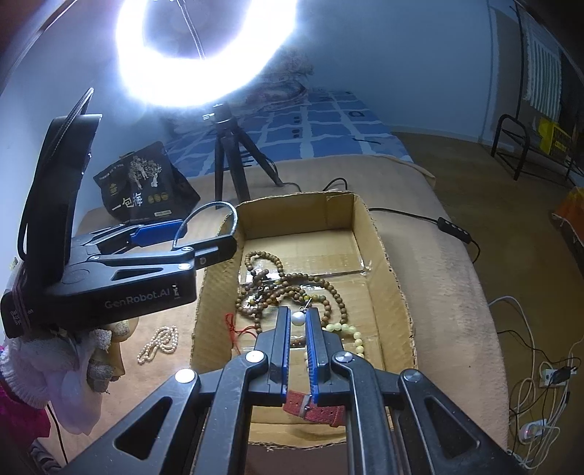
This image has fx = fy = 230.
Prompt: How far is the spot at pixel (257, 145) from where the picture was taken? In cm, please. Just the number.
Response: 61

Prompt: how far away is the prayer beads at (278, 288) from the camera in this shot
In cm, please. Just the number.
Response: 26

Prompt: I want to know how far the spot at pixel (254, 190) is from the camera. In cm, please. Just the number.
Response: 42

Prompt: Nearer to camera: the spot at pixel (481, 315), or the spot at pixel (435, 398)?
Response: spot at pixel (435, 398)

Prompt: Let me know the depth of the spot at pixel (431, 91). In cm, please. Just the number.
Response: 104

Prompt: I'm trying to figure out if the spot at pixel (287, 440) or the spot at pixel (277, 212) is closer to the camera. Which?
Response: spot at pixel (287, 440)

